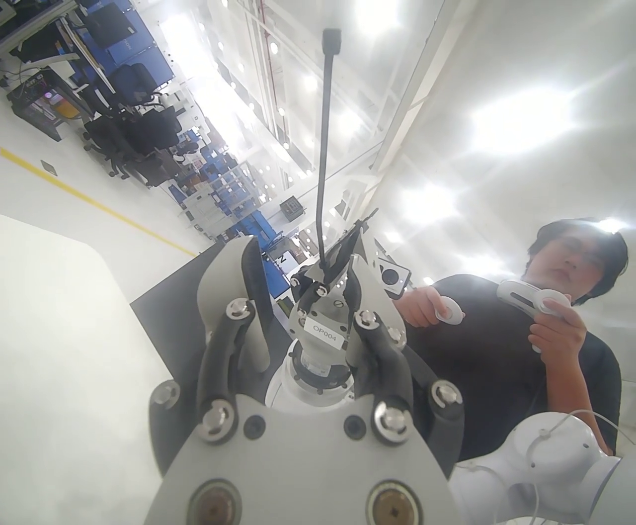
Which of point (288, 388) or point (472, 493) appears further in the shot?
point (472, 493)

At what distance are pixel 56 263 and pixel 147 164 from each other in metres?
3.539

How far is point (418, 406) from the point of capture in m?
0.072

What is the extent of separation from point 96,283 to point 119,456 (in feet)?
1.216

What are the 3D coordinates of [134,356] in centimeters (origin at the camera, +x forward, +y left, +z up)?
(48.8, 37.1, -19.9)

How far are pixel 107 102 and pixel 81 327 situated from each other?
365.3 cm

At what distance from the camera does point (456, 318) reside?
41.7 cm

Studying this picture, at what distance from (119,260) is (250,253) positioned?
7.676ft

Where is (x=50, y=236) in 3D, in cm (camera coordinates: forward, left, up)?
(46.7, 54.8, 5.4)

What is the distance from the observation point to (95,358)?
398mm

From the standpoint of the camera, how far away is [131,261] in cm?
205.1

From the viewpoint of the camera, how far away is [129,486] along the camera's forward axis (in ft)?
0.992

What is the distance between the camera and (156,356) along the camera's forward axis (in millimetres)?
551

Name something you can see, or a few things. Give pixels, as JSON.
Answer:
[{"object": "zip tie", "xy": [323, 148]}]

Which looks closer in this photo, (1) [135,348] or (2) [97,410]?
(2) [97,410]

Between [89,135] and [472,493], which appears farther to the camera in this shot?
[89,135]

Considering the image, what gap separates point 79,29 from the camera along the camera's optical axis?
173.8 centimetres

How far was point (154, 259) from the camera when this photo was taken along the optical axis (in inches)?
96.87
